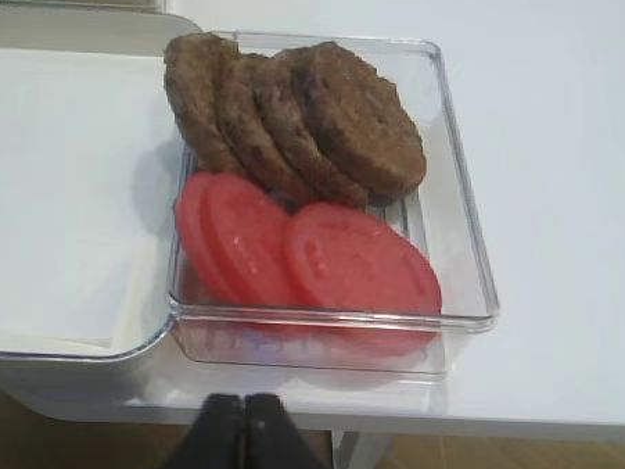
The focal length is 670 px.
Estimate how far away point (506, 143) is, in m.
0.405
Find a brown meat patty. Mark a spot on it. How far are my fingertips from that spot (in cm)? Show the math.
Where the fingertips would meet: at (244, 444), depth ~ 12.2 cm
Brown meat patty: at (237, 114), depth ~ 31.7 cm
Ahead = object depth - fingertip depth = 31.7 - 12.2 = 19.5 cm
Right of the fingertips ~ -0.4 cm
Down from the fingertips ~ -11.4 cm
Distance = sqrt(ahead**2 + right**2 + down**2) = sqrt(19.5**2 + (-0.4)**2 + (-11.4)**2) = 22.6 cm
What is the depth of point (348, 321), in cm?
26.8
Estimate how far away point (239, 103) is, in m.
0.320
